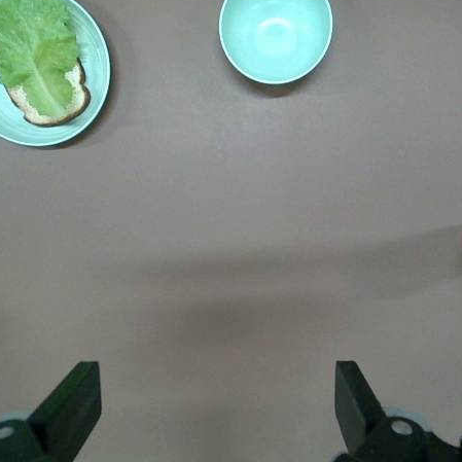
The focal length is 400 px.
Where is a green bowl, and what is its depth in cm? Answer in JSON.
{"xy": [276, 13], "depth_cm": 50.8}
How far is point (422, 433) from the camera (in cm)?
10.2
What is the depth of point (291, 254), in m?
0.558
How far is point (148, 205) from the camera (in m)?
0.551
